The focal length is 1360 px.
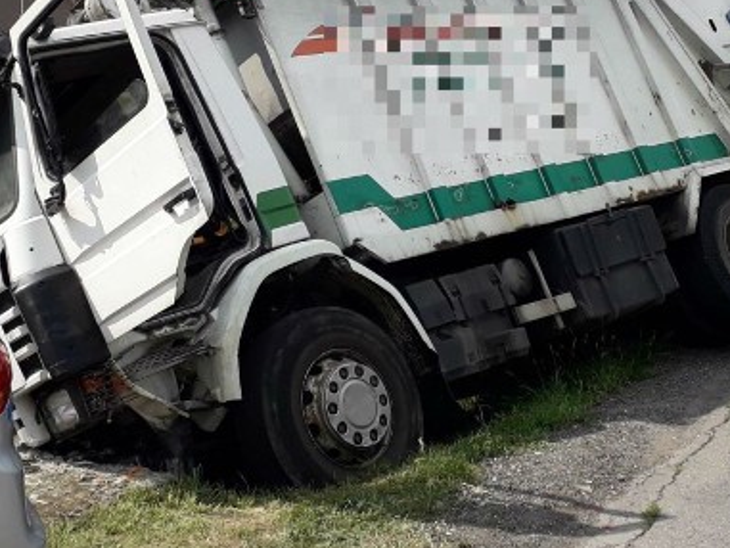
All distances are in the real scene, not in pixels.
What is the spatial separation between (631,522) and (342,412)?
4.83ft

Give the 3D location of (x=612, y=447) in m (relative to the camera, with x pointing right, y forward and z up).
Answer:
(1.25, 6.94, -0.88)

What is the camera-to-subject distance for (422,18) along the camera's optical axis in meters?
7.94

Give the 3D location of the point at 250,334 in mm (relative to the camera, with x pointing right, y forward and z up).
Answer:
(-547, 6491, -286)

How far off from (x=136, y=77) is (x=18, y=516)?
3188mm

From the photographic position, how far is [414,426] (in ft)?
22.4

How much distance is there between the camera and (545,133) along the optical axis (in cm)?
828

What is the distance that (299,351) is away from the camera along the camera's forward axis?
20.9ft

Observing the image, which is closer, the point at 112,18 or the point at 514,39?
the point at 112,18

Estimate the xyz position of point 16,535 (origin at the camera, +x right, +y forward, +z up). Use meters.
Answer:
(-0.95, 3.75, -0.71)

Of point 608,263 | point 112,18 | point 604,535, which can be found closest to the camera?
point 604,535

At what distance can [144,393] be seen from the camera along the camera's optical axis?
598 centimetres

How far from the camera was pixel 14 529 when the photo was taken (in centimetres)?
375

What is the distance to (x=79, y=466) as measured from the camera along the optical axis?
6915mm

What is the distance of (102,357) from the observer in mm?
6046

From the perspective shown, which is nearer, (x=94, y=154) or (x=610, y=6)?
(x=94, y=154)

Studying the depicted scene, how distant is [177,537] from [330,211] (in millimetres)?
2053

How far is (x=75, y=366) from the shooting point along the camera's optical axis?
595 cm

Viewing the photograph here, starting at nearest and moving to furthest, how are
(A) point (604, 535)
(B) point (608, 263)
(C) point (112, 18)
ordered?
1. (A) point (604, 535)
2. (C) point (112, 18)
3. (B) point (608, 263)

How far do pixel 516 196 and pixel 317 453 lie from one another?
2.35 metres

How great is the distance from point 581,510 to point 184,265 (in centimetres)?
205

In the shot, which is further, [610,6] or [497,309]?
[610,6]

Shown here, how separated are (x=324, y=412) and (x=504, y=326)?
5.38 ft
